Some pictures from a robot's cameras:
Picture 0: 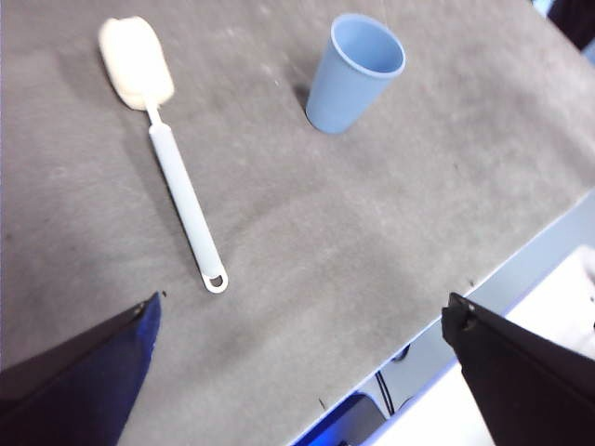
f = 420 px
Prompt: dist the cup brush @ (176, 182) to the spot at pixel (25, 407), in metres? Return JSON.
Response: {"answer_m": 0.313}

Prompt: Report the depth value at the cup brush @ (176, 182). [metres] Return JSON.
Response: {"answer_m": 0.374}

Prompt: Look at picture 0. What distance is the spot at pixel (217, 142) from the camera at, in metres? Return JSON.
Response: {"answer_m": 0.435}

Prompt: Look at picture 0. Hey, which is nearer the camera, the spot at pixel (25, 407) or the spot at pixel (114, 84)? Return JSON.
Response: {"answer": "spot at pixel (25, 407)"}

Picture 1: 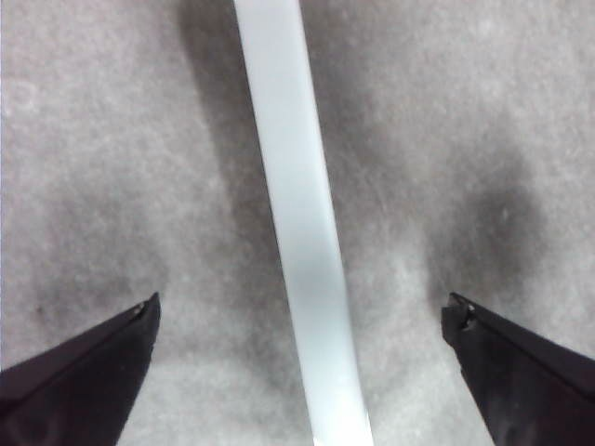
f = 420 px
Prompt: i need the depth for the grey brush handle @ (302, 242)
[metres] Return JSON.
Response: {"answer_m": 0.123}

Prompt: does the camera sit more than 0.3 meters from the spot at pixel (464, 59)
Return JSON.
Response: {"answer": false}

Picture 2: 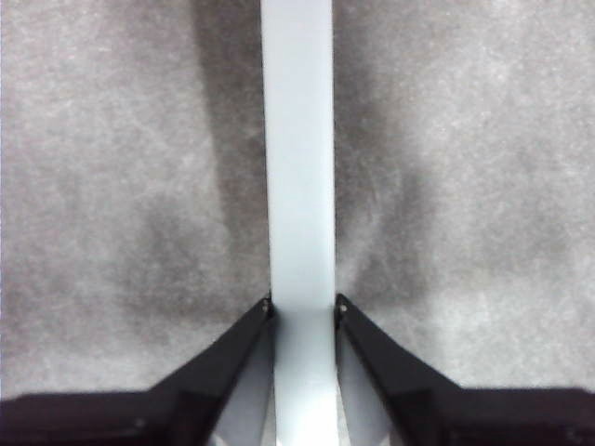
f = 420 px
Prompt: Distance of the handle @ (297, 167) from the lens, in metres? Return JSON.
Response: {"answer_m": 0.112}

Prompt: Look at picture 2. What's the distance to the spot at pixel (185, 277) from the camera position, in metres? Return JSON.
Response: {"answer_m": 0.134}

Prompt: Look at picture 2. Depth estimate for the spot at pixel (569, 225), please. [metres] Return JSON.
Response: {"answer_m": 0.141}

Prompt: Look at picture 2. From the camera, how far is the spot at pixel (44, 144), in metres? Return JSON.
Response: {"answer_m": 0.131}

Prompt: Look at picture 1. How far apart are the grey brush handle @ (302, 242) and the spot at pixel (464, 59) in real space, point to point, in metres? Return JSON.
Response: {"answer_m": 0.091}

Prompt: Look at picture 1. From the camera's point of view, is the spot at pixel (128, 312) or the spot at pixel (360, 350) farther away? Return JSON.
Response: {"answer": "spot at pixel (360, 350)"}

